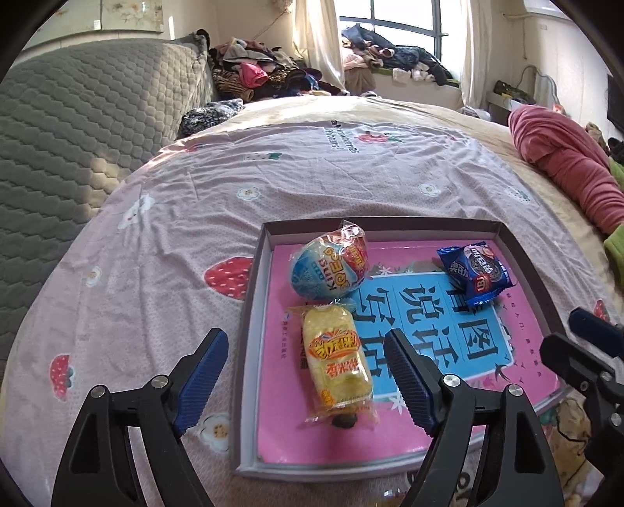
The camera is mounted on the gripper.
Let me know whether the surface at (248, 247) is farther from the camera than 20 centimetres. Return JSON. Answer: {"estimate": true}
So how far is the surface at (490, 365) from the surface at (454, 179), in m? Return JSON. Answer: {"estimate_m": 0.320}
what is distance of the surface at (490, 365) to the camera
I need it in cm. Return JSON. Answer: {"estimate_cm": 15.4}
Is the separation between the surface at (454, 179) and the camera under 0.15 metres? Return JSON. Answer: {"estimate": false}
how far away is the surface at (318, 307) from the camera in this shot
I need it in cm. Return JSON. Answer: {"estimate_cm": 17.8}
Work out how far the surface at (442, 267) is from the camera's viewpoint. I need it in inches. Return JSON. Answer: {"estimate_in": 9.0}
